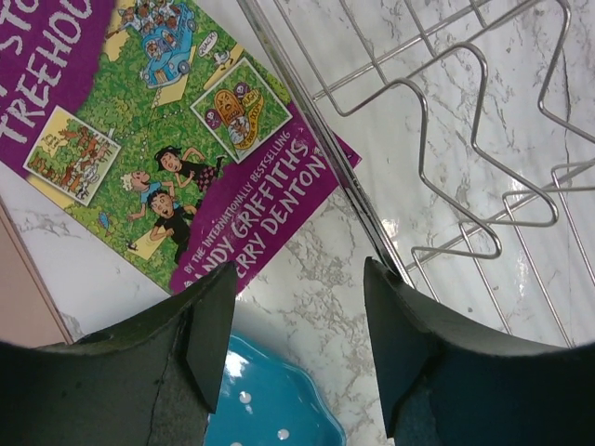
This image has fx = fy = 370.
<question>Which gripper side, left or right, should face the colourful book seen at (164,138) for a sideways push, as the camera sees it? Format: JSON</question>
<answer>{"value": "left"}</answer>
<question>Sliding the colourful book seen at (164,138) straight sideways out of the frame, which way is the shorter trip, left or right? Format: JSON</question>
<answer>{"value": "left"}</answer>
